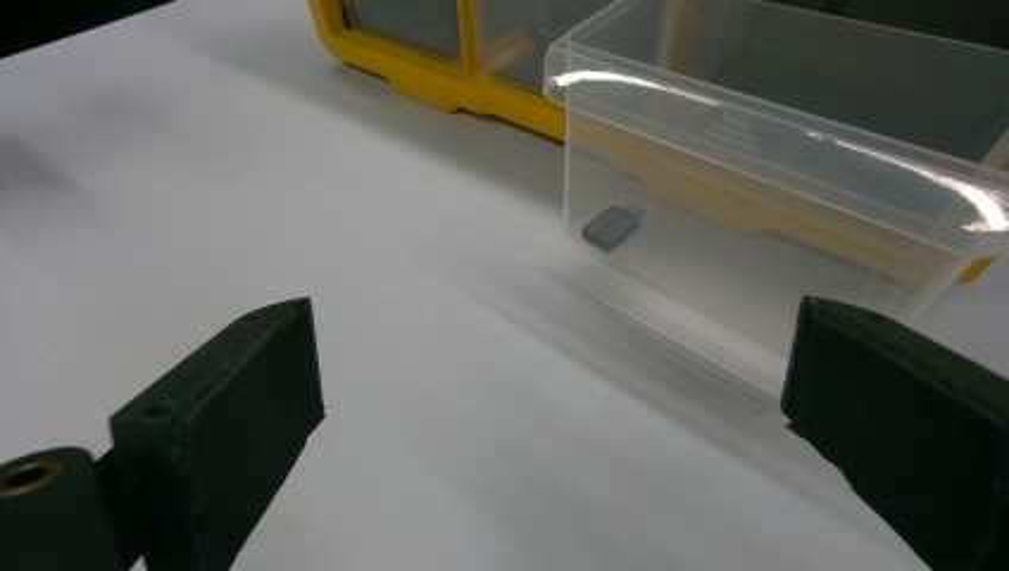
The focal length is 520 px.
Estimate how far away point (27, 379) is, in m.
0.205
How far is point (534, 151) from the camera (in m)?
0.290
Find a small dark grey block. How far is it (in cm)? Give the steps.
Location: (610, 227)
Edge pixels: (595, 243), (625, 213)
Apparent span = √((625 - 595)² + (243 - 213)²) = 42 px
Actual span ≈ 1.6 cm
Depth = focal length × actual span / apparent span = 520 × 1.6 / 42 = 19.8 cm
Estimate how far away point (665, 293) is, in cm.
21.7
